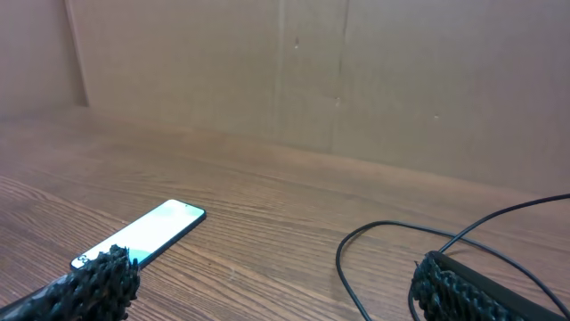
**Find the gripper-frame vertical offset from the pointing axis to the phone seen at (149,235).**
0.179 metres down

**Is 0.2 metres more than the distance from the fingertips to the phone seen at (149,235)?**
No

